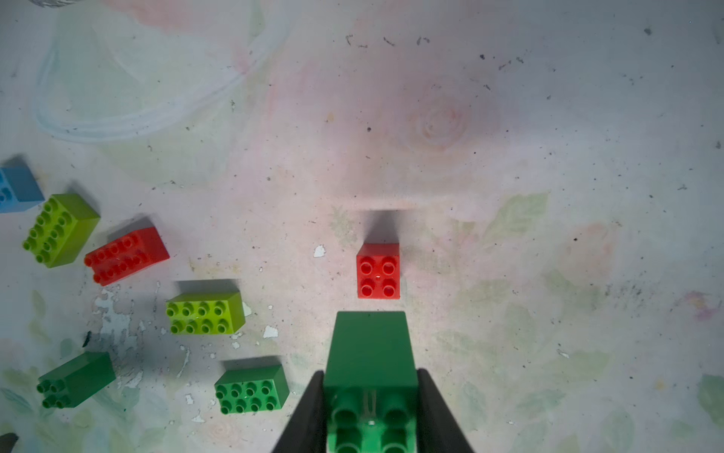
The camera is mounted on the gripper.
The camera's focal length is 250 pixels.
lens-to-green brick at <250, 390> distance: 248 mm
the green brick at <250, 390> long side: 70 mm
